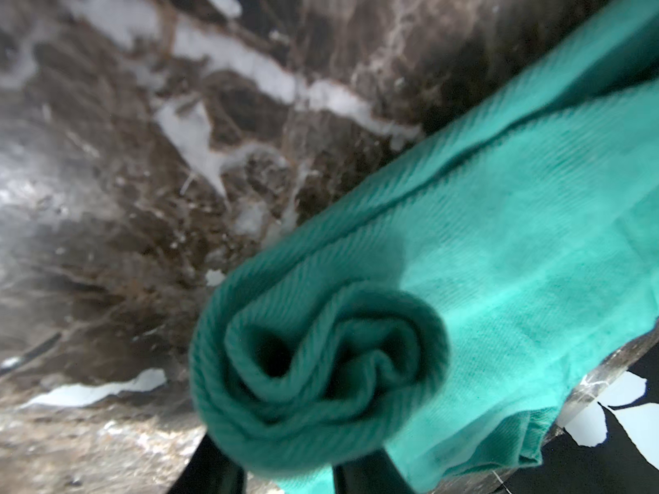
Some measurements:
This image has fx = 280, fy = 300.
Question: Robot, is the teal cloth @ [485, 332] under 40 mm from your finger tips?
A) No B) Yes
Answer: A) No

